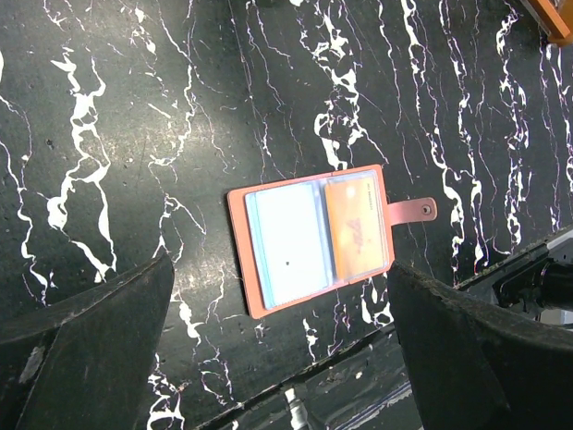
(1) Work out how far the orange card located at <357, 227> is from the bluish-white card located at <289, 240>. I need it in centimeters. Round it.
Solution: 7
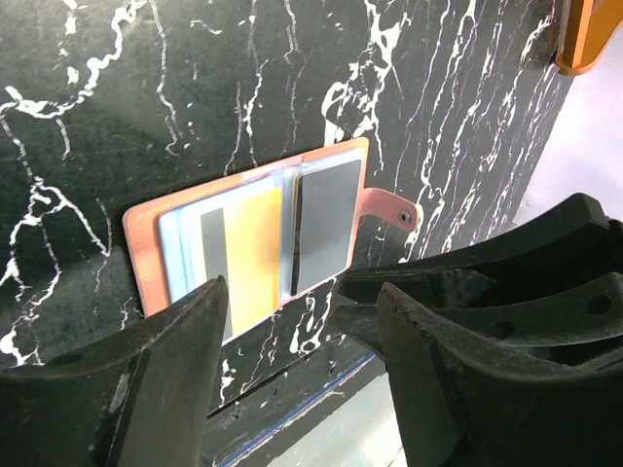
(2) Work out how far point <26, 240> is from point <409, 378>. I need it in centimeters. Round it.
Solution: 13
